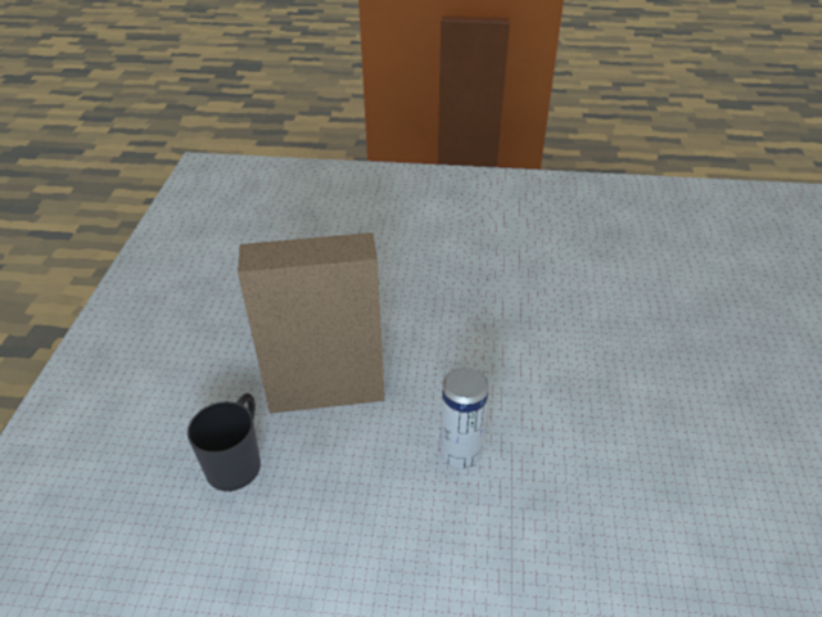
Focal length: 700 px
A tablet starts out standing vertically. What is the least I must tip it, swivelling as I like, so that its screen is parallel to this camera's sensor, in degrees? 43°.
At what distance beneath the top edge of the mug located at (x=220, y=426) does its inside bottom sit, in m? 0.079 metres.
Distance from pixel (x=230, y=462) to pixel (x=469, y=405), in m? 0.282 metres.
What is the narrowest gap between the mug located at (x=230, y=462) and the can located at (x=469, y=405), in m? 0.220 metres.
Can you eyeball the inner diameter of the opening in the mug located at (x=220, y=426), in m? 0.071 metres.
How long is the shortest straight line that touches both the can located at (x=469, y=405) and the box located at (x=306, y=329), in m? 0.103 metres.
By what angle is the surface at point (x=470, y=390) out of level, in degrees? 1°.
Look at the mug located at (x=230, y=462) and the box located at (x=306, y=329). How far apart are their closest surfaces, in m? 0.017 metres.
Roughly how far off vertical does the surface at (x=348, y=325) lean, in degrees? 0°.
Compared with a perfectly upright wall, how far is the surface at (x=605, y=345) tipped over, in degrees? 90°.
